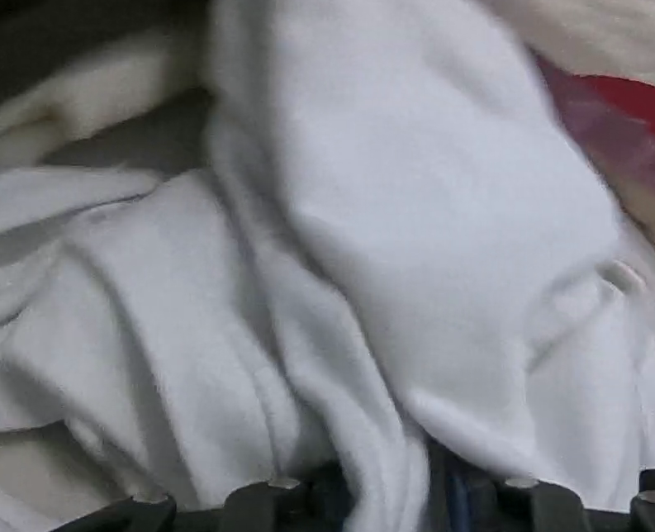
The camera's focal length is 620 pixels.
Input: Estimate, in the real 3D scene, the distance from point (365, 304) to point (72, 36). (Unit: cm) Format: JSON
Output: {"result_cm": 11.4}
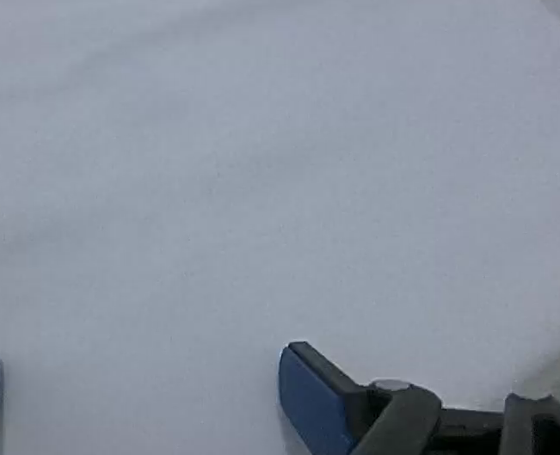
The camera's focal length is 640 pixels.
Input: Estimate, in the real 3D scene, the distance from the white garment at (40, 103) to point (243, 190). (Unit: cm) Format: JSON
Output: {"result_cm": 7.8}
